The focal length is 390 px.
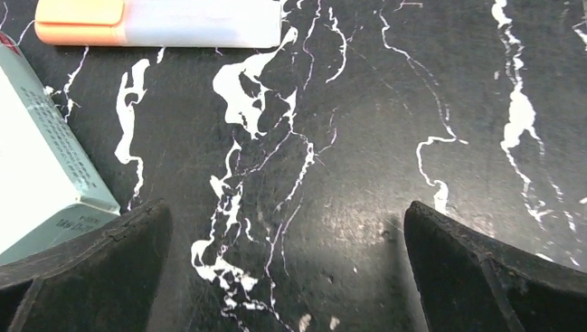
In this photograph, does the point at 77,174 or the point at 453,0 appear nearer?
the point at 77,174

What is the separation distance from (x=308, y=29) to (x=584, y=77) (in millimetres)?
128

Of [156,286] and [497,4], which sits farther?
[497,4]

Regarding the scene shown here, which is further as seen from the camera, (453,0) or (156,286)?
(453,0)

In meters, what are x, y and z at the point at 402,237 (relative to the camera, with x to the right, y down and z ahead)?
(0.045, 0.029, 0.162)

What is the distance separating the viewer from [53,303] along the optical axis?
0.251 ft

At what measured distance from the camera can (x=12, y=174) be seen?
0.145 m

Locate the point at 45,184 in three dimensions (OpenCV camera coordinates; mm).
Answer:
(-92, 7, 145)

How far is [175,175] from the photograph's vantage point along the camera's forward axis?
0.571ft

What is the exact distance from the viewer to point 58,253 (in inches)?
3.63

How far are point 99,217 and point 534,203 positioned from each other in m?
0.180

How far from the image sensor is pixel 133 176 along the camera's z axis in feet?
0.574

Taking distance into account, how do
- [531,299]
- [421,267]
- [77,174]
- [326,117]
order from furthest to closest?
[326,117] → [77,174] → [421,267] → [531,299]

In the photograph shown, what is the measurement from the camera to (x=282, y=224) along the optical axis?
166mm

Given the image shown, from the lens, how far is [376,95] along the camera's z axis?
17.8 centimetres

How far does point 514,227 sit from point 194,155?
0.459 ft

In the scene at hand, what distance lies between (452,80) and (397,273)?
91 millimetres

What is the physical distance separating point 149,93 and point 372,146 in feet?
0.350

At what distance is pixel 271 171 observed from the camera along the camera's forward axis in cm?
17.2

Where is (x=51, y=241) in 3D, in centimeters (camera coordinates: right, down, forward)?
(-9.5, 3.0, 15.2)

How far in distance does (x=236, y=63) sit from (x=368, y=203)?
9.0 centimetres

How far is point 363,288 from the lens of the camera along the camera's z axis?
6.21 inches

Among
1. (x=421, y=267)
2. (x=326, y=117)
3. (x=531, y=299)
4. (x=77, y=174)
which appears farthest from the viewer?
(x=326, y=117)
